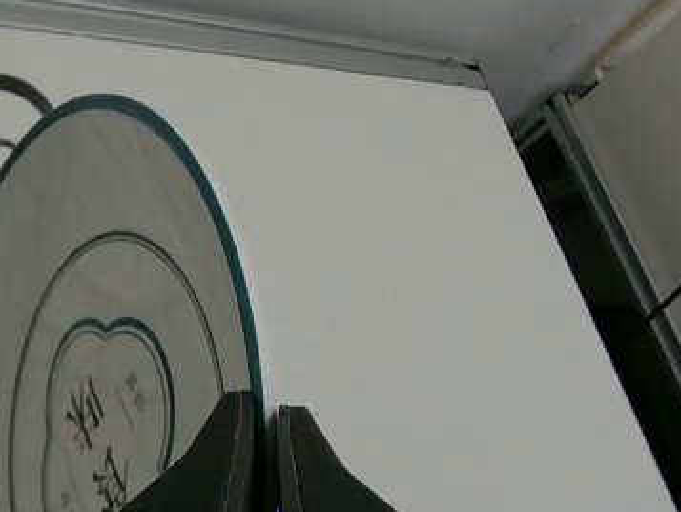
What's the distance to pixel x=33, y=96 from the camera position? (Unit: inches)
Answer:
about 13.2 inches
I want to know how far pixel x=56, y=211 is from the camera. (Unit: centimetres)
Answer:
about 20.1 centimetres
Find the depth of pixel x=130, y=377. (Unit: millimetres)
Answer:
about 194 millimetres
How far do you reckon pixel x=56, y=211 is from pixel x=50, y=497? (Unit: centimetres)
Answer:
about 8.7 centimetres
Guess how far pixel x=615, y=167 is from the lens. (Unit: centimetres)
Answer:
about 88.8 centimetres
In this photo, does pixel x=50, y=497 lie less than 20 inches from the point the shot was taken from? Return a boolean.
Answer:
true
